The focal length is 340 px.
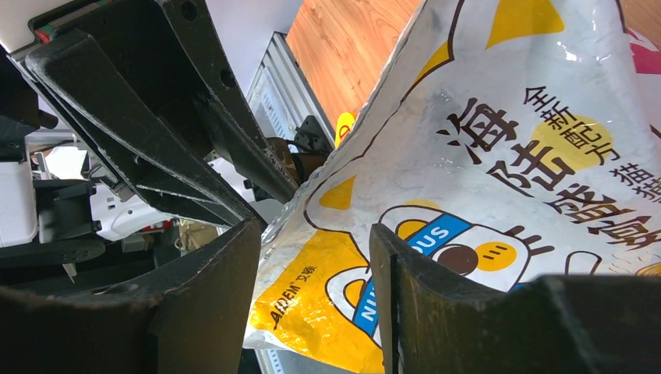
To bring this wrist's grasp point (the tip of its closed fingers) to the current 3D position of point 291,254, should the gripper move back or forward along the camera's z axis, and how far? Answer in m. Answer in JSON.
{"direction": "forward", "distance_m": 0.040}

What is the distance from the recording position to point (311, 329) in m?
0.222

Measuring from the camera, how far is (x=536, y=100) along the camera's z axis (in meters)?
0.121

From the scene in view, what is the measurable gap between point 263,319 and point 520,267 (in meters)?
0.154

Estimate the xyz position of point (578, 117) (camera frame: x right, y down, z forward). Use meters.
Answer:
(0.088, -0.024, 0.115)

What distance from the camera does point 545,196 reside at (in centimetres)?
13.8

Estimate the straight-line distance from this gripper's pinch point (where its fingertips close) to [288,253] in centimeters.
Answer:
4.7

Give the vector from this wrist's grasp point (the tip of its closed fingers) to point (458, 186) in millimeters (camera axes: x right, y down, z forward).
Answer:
(67, -17, 6)

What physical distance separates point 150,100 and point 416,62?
0.125 metres

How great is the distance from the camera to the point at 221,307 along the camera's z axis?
9.2cm

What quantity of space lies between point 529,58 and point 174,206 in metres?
0.183

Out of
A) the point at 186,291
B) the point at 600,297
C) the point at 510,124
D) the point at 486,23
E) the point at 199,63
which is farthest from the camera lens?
the point at 199,63

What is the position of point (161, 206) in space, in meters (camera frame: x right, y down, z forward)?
(-0.094, 0.012, 0.189)

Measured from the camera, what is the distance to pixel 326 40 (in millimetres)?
542

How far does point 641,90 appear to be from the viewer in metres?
0.106

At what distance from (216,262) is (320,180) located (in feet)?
0.236

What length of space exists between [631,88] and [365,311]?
0.171m

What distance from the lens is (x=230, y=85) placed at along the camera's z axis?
0.543 ft

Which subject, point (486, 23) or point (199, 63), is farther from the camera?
point (199, 63)

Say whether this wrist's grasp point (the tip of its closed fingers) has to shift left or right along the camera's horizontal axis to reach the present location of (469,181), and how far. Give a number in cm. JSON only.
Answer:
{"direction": "right", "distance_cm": 7.0}

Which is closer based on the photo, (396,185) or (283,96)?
(396,185)

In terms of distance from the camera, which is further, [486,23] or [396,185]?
[396,185]

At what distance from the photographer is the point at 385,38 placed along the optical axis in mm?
445

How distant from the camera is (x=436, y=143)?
5.74 inches

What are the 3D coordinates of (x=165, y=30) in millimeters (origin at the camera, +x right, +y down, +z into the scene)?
(-73, -70, 151)

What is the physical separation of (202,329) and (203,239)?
295.3 cm

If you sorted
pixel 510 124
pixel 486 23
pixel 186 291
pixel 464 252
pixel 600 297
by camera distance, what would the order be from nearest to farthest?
pixel 600 297, pixel 186 291, pixel 486 23, pixel 510 124, pixel 464 252
